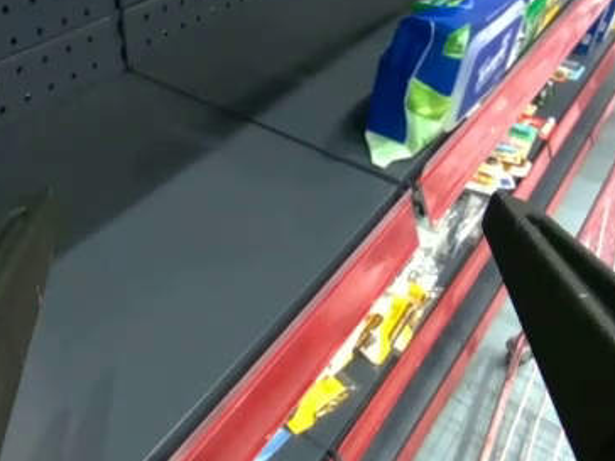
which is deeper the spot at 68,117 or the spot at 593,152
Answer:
The spot at 593,152.
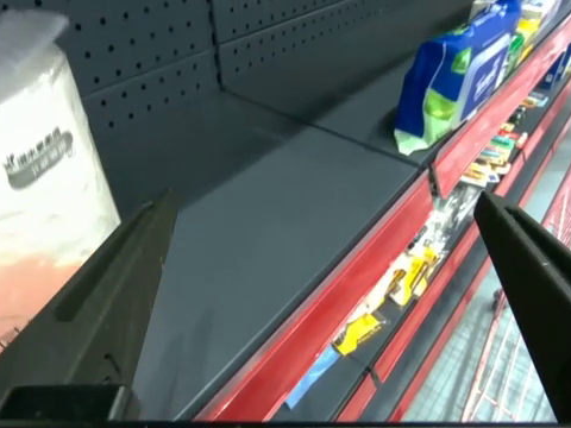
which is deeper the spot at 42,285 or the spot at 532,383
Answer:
The spot at 532,383.
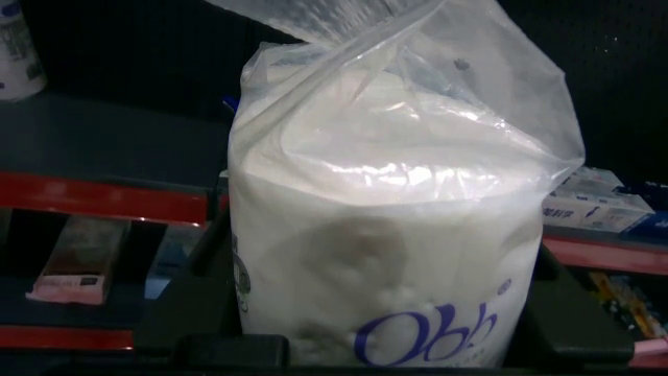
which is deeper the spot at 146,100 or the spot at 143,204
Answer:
The spot at 146,100.
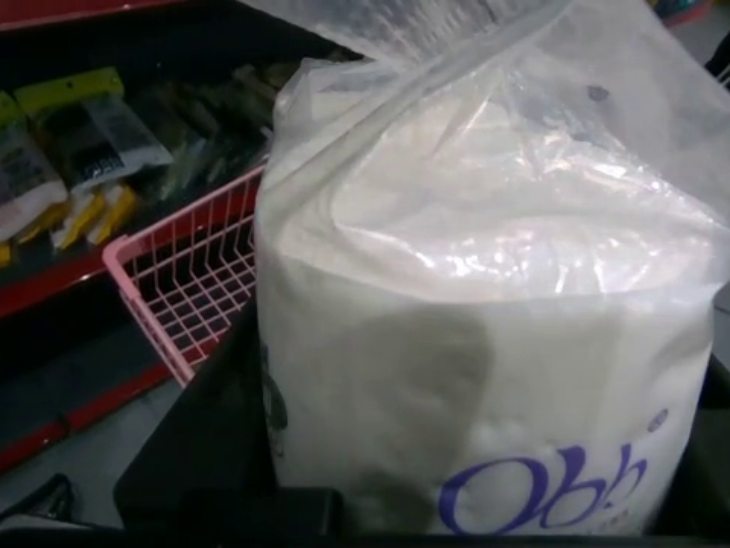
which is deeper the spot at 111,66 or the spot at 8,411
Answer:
The spot at 8,411.
